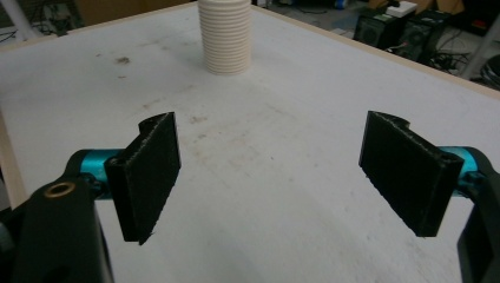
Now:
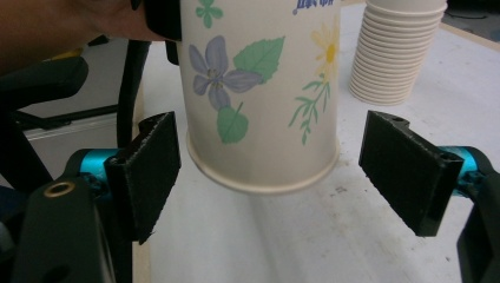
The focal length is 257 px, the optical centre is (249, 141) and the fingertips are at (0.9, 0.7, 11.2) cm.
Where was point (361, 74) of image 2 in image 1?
[209, 53]
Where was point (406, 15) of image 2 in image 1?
[228, 3]
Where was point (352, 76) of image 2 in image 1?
[204, 56]
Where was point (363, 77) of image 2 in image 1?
[210, 54]
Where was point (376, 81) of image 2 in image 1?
[221, 57]
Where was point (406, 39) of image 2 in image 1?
[232, 20]
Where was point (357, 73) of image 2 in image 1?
[206, 53]
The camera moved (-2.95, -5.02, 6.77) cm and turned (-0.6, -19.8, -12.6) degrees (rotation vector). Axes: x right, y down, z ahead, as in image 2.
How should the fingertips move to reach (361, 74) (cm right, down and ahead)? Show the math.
Match in image 1: (209, 53)
Lens distortion: small
With the camera's turn undone = (209, 53) rotated by (0.6, 19.8, 12.6) degrees = (319, 51)
Disparity in x = 319 - 361 = -42 px
Pixels from centre = 319 - 249 = 70 px
Depth = (focal length × move right - pixels from centre × move ahead) / disparity = (257 × (-2.95) - 70 × 6.77) / (-42) = (-758.15 - 473.9) / (-42) = -1232.05 / (-42) = 29.3 cm
Right of the camera = (x - centre x) × depth / focal length = (361 - 249) × 29.3 / 257 = 12.8 cm
Down from the camera = (y - centre y) × depth / focal length = (74 - 141) × 29.3 / 257 = -7.6 cm
From the fingertips = (right, down, depth) - fingertips = (12.8, -7.6, 29.3) - (0.9, 0.7, 11.2) = (11.9, -8.3, 18.1) cm
Is that point where the fingertips would close? no
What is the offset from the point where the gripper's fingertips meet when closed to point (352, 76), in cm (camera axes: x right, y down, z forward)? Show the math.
Match in image 1: (204, 56)
Lens distortion: small
With the camera's turn undone = (204, 56) rotated by (0.6, 19.8, 12.6) degrees = (313, 54)
Disparity in x = 313 - 352 = -39 px
Pixels from centre = 313 - 249 = 64 px
Depth = (focal length × move right - pixels from centre × move ahead) / disparity = (257 × (-2.95) - 64 × 6.77) / (-39) = (-758.15 - 433.28) / (-39) = -1191.43 / (-39) = 30.5 cm
Right of the camera = (x - centre x) × depth / focal length = (352 - 249) × 30.5 / 257 = 12.2 cm
Down from the camera = (y - centre y) × depth / focal length = (76 - 141) × 30.5 / 257 = -7.7 cm
From the fingertips = (right, down, depth) - fingertips = (12.2, -7.7, 30.5) - (0.9, 0.7, 11.2) = (11.3, -8.4, 19.3) cm
Is that point where the fingertips would close? no
